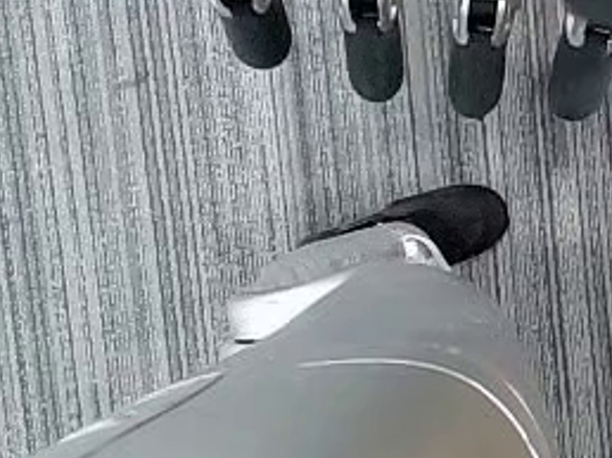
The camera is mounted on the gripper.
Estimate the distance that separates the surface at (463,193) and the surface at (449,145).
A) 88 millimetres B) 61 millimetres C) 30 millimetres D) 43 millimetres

D)

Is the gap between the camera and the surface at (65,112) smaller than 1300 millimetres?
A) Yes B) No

A)

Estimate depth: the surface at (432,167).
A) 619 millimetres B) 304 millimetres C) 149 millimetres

A)

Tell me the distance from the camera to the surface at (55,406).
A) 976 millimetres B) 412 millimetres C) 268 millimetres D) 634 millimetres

D)

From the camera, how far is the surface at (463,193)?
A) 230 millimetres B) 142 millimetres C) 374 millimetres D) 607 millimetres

D)

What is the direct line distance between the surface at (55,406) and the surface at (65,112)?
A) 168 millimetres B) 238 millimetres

B)

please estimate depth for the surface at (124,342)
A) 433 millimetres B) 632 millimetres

B)

